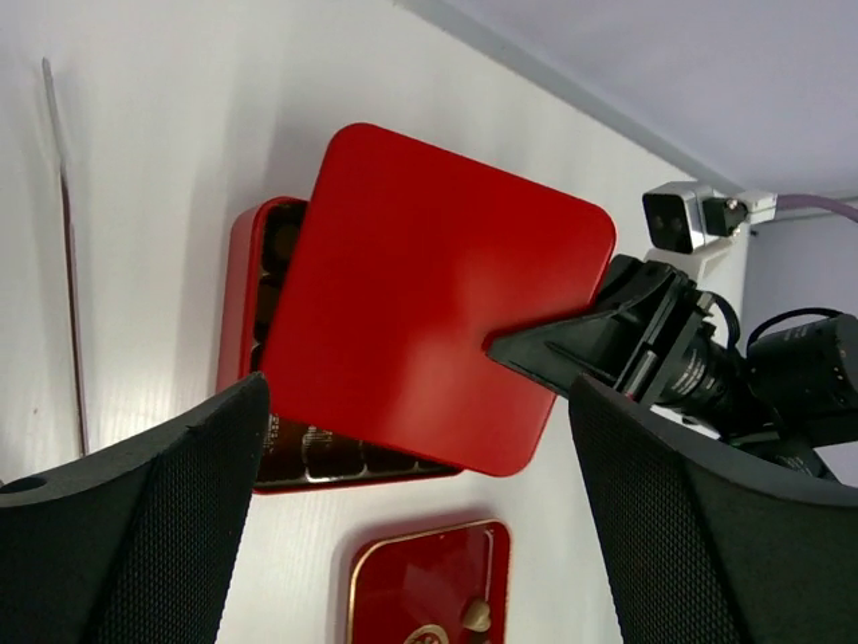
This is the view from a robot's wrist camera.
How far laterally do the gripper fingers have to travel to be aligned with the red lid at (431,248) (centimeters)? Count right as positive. 0.5
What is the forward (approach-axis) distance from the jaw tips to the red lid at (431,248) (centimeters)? 14.9
